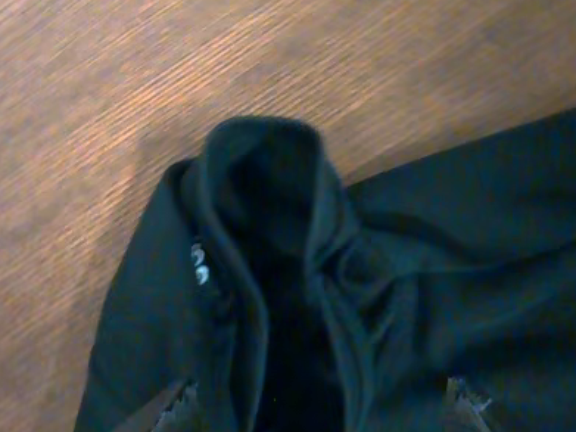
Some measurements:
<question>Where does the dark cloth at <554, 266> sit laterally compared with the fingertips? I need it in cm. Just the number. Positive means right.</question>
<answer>8.6</answer>
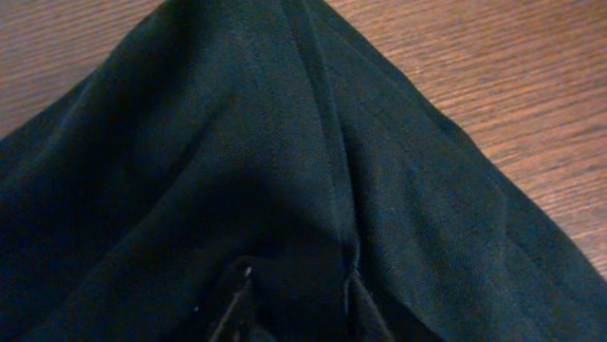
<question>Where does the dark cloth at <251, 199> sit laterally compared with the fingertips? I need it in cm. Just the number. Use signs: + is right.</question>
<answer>-1.7</answer>
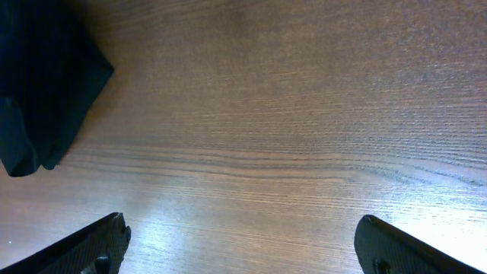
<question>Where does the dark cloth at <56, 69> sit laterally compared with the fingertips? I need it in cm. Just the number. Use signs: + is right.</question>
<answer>-23.1</answer>
